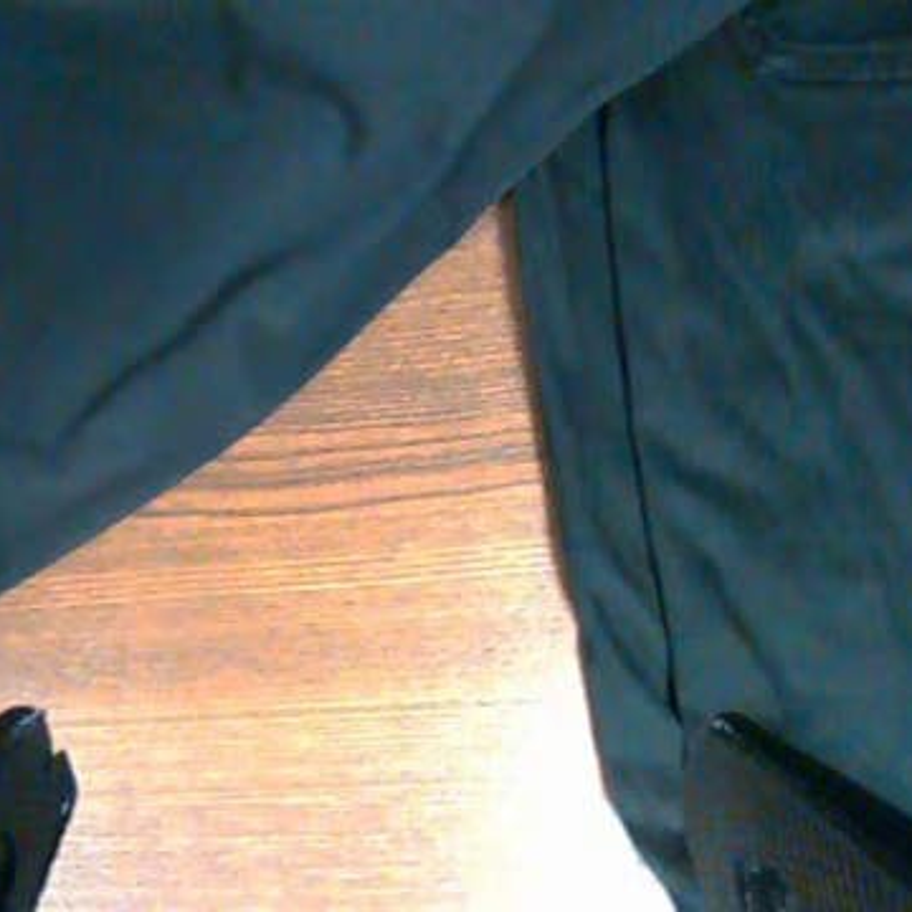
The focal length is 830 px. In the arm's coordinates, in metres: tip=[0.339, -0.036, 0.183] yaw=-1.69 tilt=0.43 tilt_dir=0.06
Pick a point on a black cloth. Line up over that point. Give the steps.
Black cloth: at (44, 219)
Spot straight below the gripper: (419, 548)
Offset right in the picture ~ -0.128 m
Offset up in the picture ~ 0.113 m
Picture right, in the arm's axes = (cos(yaw), sin(yaw)) = (cos(-1.69), sin(-1.69)) = (-0.119, -0.993)
Picture up, in the arm's axes = (-sin(yaw), cos(yaw)) = (0.993, -0.119)
Move = offset right * picture right + offset up * picture up = -0.128 * (-0.119, -0.993) + 0.113 * (0.993, -0.119) = (0.127, 0.114) m
New position = tip + move = (0.339, -0.036) + (0.127, 0.114) = (0.466, 0.078) m
Length of the move = sqrt(0.127**2 + 0.114**2) = 0.171 m
Already lined up (within 0.02 m)? 0.171 >= 0.02, so no
